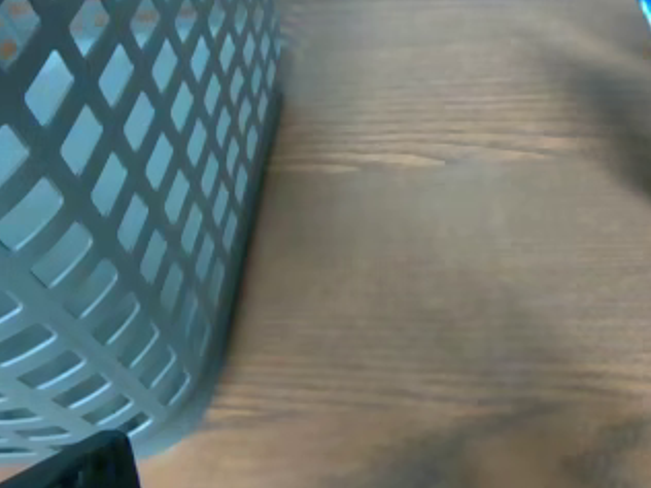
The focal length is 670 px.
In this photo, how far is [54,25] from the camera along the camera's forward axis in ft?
0.755

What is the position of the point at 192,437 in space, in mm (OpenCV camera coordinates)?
(-70, 105, 382)

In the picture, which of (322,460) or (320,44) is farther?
(320,44)

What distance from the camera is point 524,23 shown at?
0.537 metres

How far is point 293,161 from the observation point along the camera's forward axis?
0.498m

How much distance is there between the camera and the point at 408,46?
55.4 centimetres

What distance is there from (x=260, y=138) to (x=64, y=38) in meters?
0.239

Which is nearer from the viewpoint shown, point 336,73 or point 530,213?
point 530,213

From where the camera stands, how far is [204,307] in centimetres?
37.2

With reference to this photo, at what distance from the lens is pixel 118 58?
0.982 feet

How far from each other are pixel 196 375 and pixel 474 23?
0.370 metres

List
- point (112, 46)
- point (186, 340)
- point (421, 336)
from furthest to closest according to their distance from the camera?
1. point (421, 336)
2. point (186, 340)
3. point (112, 46)

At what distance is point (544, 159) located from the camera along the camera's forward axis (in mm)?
440

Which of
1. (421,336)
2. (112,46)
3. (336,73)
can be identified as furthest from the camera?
(336,73)

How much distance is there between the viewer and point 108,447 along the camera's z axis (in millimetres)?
102

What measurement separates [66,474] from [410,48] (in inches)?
20.05

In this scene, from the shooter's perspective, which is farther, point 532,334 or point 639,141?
point 639,141

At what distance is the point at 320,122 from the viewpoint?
519 millimetres

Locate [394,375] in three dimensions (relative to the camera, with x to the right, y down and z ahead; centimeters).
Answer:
(3.9, 7.3, 37.2)

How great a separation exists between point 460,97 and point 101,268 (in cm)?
30.3

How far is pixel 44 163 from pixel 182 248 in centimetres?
11.1

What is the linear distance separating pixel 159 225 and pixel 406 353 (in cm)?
15.3

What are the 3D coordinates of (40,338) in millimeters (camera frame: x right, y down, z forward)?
(-110, 37, 287)
